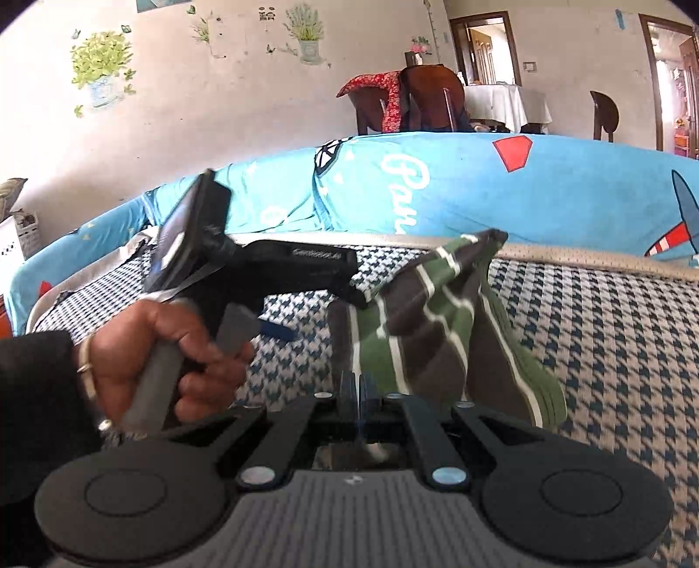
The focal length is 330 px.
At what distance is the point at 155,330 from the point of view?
17.3cm

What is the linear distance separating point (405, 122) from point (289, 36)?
3.049 feet

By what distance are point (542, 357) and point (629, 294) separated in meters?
0.173

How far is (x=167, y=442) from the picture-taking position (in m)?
0.060

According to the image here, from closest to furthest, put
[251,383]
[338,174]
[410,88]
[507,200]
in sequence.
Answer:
[251,383], [507,200], [338,174], [410,88]

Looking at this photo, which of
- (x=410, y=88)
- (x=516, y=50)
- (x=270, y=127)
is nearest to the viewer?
(x=410, y=88)

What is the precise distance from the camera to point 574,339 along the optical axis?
10.25 inches

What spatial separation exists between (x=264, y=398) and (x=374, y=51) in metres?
2.492

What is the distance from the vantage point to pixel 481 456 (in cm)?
6.4

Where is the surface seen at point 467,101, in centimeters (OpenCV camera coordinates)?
(66.4, -116.9, 153.8)

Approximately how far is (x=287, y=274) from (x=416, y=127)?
156.3cm

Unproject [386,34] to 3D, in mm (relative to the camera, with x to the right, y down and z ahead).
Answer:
(266, -2079, 1867)

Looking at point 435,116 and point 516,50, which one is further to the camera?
point 516,50

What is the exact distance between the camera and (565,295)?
315 millimetres

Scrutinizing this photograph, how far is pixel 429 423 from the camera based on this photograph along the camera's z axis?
77mm

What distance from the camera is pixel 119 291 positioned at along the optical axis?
62.7cm

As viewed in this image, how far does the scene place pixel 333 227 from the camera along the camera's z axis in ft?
1.913

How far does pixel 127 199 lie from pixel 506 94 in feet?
6.720

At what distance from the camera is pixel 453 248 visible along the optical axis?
11.35 inches

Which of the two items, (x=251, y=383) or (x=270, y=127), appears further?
(x=270, y=127)

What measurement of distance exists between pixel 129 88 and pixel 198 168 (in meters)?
0.581

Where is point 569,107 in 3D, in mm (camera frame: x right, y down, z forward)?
(2465, -2231, 2576)

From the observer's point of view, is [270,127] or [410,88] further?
[270,127]
